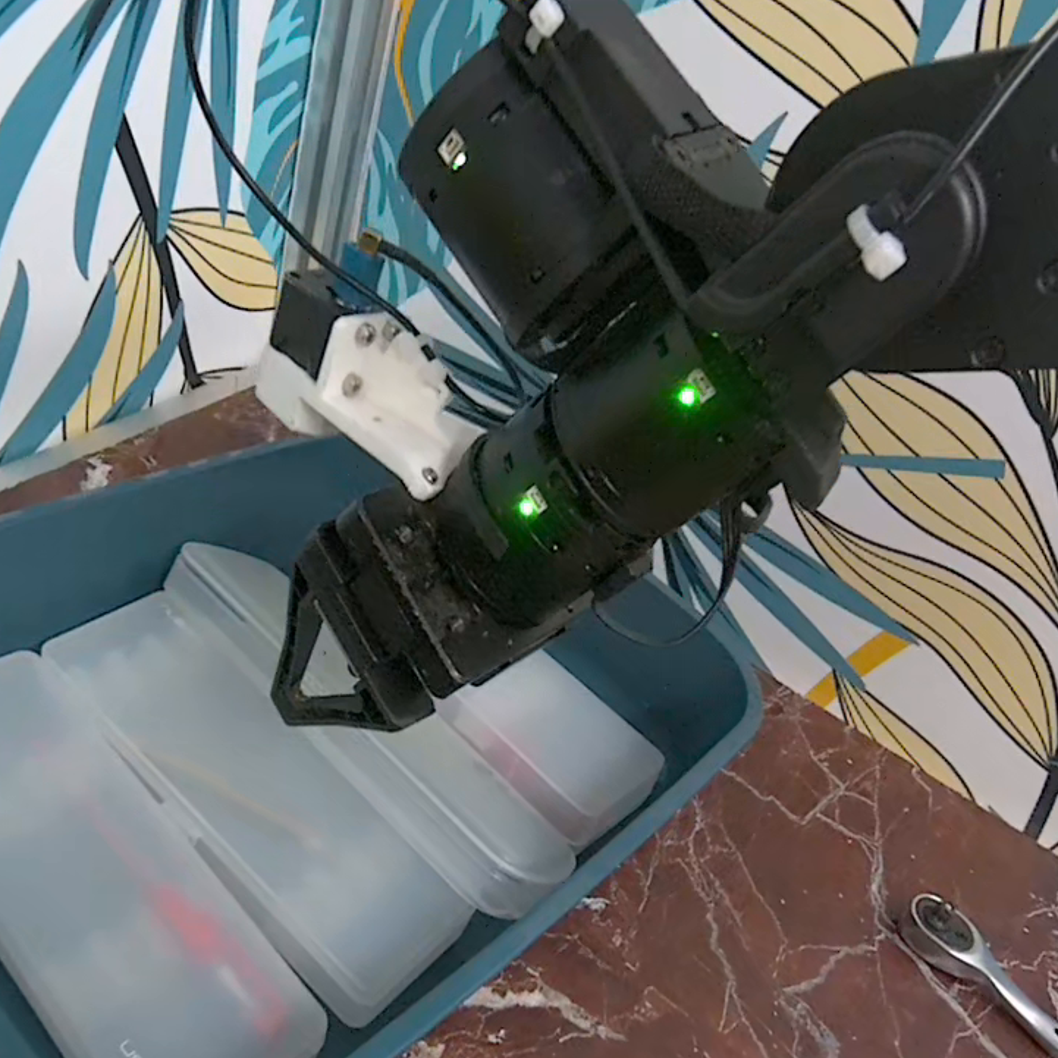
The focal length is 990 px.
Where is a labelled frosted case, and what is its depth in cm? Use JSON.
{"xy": [169, 1000], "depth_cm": 32.0}
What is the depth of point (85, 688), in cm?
40.2
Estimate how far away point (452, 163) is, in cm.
26.5
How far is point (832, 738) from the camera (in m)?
0.562
